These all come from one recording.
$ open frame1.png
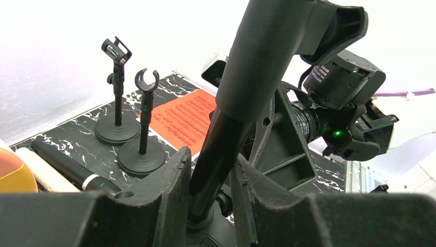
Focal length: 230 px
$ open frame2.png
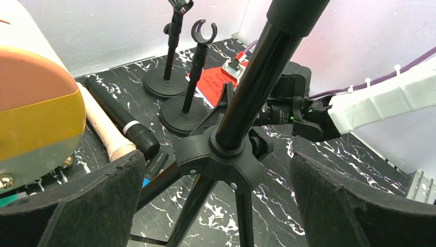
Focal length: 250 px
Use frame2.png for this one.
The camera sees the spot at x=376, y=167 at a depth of 665 mm.
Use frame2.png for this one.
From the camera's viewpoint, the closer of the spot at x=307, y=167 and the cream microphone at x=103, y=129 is the spot at x=307, y=167.
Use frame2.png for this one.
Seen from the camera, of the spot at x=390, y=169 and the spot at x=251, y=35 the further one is the spot at x=251, y=35.
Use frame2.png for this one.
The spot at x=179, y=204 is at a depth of 444 mm.
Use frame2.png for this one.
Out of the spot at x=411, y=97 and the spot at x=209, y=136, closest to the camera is the spot at x=209, y=136.
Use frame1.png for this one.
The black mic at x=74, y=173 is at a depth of 428 mm.
